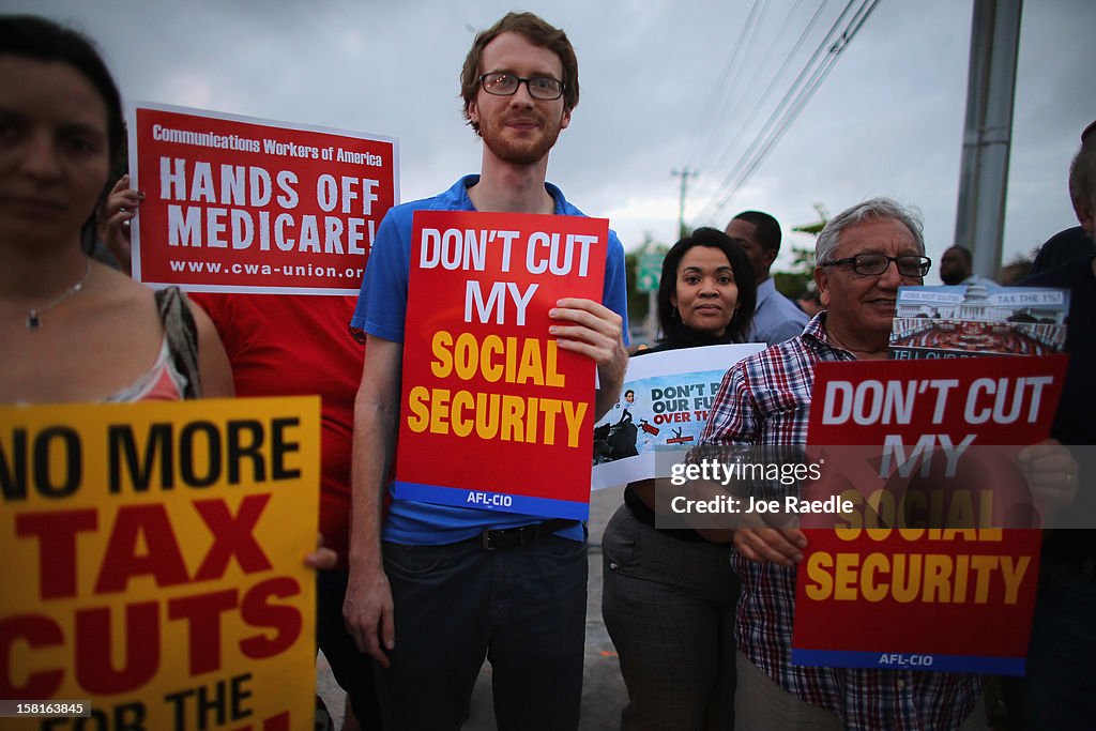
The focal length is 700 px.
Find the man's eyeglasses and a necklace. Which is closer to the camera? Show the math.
Man's eyeglasses: at (883, 263), depth ≈ 110.7 cm
Necklace: at (55, 303), depth ≈ 77.4 cm
Compare the depths: 77.4 < 110.7
Answer: necklace
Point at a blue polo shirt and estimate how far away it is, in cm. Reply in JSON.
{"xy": [391, 326], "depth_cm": 108.2}
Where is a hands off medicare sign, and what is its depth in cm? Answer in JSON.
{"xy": [255, 202], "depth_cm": 103.0}
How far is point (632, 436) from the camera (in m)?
1.362
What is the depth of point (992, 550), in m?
0.983
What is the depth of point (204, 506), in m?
0.774
